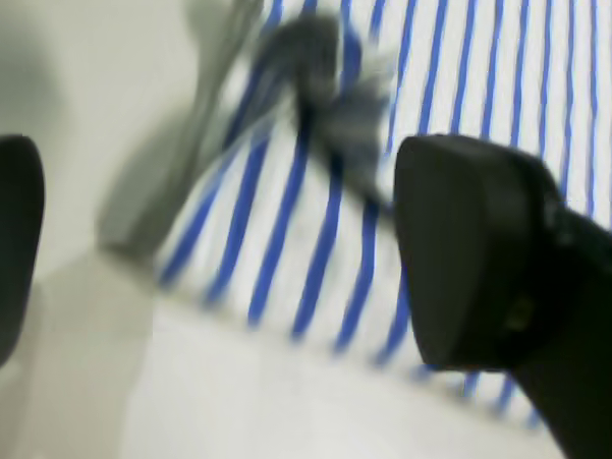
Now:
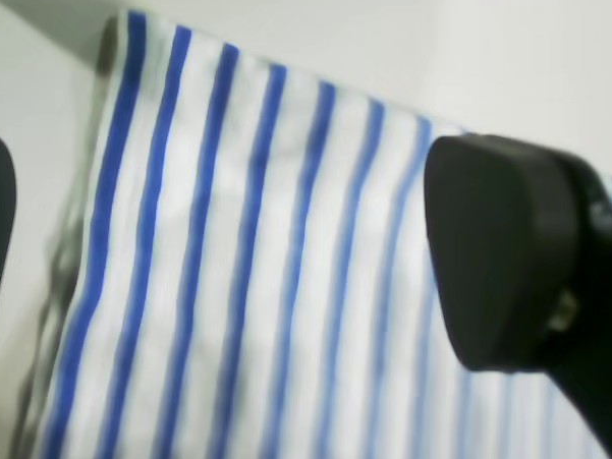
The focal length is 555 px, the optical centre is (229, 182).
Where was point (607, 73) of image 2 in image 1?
out of view
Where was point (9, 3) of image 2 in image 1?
out of view
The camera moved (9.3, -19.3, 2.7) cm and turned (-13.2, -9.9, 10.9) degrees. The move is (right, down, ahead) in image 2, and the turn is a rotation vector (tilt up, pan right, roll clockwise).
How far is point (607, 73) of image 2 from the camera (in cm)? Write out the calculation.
In image 1: out of view, so can't triangulate
Depth by eye ≈ 22.7 cm
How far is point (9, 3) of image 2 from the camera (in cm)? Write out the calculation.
In image 1: out of view, so can't triangulate
Depth by eye ≈ 19.3 cm
